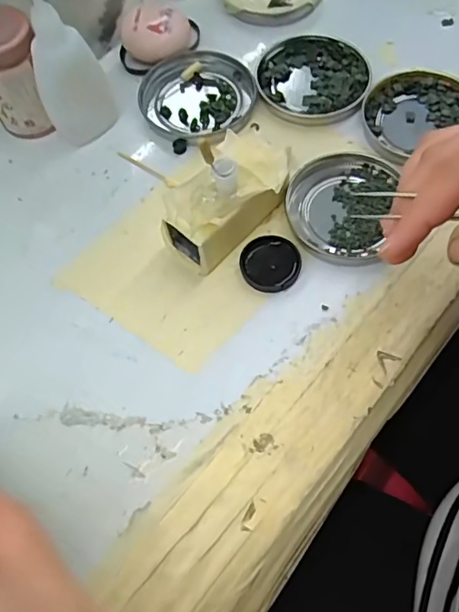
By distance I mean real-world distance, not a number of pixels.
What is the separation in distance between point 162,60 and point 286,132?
0.360ft

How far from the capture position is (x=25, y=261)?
0.337 meters

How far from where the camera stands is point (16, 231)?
349 mm

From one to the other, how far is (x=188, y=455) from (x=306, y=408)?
0.221 ft

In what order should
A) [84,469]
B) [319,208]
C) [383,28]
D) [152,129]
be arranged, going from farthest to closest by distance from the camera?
1. [383,28]
2. [152,129]
3. [319,208]
4. [84,469]

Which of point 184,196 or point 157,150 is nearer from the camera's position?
point 184,196

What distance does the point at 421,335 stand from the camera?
0.967 feet

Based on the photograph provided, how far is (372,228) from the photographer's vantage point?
0.321 m

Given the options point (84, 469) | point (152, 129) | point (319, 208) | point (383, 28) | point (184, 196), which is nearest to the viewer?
point (84, 469)

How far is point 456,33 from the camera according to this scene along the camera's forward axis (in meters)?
0.412

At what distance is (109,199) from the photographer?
0.356 meters

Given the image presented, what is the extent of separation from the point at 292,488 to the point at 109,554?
0.311 feet

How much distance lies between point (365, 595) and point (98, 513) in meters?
0.365

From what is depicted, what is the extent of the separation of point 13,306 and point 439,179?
0.244 metres

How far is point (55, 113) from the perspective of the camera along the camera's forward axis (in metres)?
0.362

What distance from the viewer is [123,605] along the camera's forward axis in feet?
0.770

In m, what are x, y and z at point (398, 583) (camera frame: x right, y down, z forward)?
(0.170, 0.279, 0.503)

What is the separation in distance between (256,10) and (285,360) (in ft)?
0.937

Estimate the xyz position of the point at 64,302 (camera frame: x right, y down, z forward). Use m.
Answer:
(-0.097, -0.002, 0.321)

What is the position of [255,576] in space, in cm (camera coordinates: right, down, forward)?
(1.2, 12.8, 24.2)

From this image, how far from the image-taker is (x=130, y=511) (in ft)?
0.861

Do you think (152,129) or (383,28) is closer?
(152,129)

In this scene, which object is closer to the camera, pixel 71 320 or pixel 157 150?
pixel 71 320
